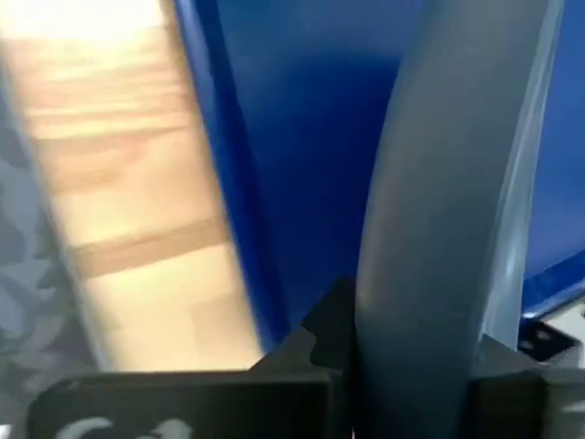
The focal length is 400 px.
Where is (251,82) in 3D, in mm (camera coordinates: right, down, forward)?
(-20, -69, 203)

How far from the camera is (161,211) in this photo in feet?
0.65

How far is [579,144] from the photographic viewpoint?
1.006ft

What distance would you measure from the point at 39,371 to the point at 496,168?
0.21 meters

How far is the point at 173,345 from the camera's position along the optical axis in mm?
212

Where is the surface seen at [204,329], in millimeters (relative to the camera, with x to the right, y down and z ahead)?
(-46, 59, 214)

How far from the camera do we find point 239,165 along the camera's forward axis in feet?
0.67

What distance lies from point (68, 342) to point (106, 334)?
1.6 cm

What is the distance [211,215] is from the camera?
8.15 inches

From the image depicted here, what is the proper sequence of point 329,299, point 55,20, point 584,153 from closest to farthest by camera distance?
point 329,299, point 55,20, point 584,153

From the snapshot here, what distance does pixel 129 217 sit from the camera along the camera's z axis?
195mm

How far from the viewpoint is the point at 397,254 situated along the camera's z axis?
60mm

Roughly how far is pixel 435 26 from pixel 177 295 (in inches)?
7.15

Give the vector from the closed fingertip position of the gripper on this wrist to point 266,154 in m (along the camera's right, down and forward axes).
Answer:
(-0.035, -0.055, 0.104)

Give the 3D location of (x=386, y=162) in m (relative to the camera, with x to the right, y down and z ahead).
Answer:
(0.016, -0.009, 0.064)

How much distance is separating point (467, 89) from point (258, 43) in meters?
0.17

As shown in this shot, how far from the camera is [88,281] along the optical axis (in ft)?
0.63

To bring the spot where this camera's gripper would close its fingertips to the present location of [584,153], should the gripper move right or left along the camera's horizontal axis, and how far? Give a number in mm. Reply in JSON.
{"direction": "right", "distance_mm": 227}

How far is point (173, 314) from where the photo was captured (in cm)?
20.9

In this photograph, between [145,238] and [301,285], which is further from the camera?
[301,285]

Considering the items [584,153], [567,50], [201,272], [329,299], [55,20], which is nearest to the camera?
[329,299]

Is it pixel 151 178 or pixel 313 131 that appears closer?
pixel 151 178

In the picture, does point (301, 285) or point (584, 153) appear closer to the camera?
point (301, 285)

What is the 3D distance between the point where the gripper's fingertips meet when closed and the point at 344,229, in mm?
128

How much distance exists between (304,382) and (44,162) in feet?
0.60

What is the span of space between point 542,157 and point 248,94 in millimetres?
238

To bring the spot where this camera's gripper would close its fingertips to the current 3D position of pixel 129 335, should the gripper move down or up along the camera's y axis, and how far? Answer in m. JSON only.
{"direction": "down", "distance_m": 0.038}
